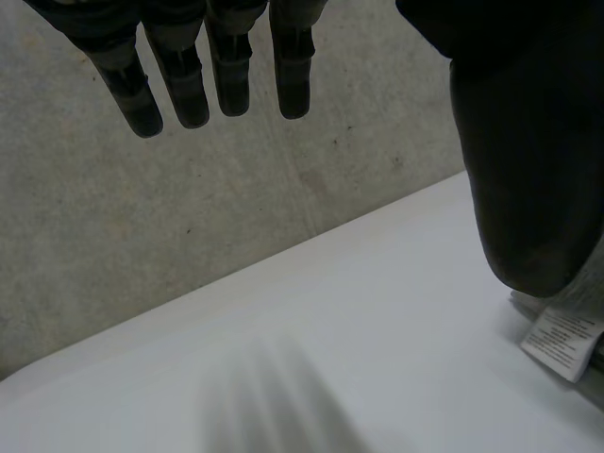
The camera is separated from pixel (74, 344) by 59.4 cm.
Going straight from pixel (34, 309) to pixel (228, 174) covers 37.1 cm.
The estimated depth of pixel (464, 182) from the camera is 72.3 cm.
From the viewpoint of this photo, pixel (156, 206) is 61.5 cm away.
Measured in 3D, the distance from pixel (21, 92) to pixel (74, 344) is 39.2 cm.
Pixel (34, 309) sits 57.0 cm from the camera.
